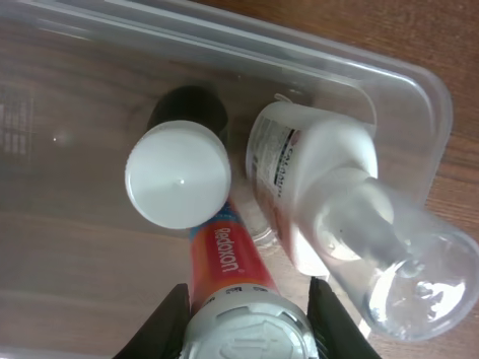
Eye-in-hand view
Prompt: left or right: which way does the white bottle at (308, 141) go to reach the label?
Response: left

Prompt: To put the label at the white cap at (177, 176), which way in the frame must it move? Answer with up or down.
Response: up

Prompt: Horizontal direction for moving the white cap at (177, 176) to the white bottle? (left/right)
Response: right

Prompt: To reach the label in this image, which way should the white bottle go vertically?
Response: down

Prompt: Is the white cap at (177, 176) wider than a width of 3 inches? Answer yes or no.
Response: no

